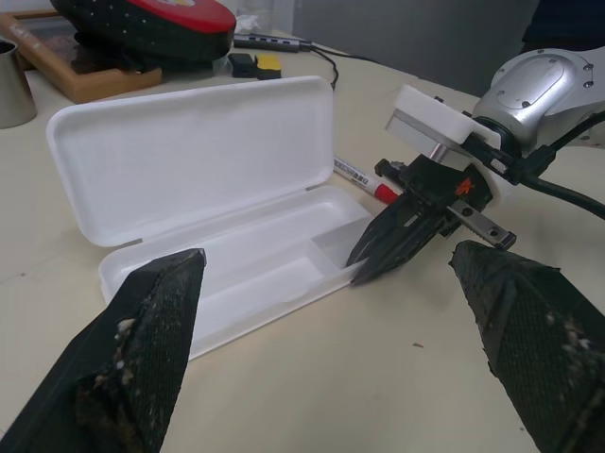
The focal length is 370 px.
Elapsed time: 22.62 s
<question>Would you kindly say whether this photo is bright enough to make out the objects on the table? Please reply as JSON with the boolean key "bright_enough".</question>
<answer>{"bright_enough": true}</answer>
<question>Depth reading at the point at x=392, y=299? Use millimeters.</question>
<answer>The camera is 261 millimeters from the point at x=392, y=299.</answer>
<question>Could you figure out which of the point at x=286, y=293 and the point at x=488, y=153 is farther away?</question>
<answer>That's the point at x=286, y=293.</answer>
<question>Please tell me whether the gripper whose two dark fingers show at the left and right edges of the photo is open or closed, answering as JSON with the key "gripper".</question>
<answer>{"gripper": "open"}</answer>
<question>What's the camera's distance to the point at x=279, y=365? Use millimeters.</question>
<answer>Looks like 215 millimeters.</answer>
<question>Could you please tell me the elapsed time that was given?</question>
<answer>The elapsed time is 22.62 s.</answer>
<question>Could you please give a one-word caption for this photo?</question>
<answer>Robotics</answer>
<question>Check: the pencil case at x=217, y=245 nearer than 500 millimeters to camera?</question>
<answer>yes</answer>
